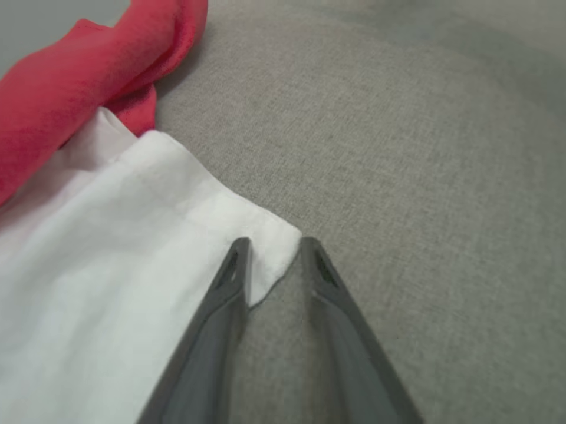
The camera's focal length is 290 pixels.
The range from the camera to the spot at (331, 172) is 12.1cm.
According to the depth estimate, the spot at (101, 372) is 7.9cm from the camera.
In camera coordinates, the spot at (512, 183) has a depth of 12.6cm.
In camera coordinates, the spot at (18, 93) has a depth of 10.1cm.
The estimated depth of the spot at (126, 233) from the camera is 9.5cm.
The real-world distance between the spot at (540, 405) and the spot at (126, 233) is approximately 13.6cm.
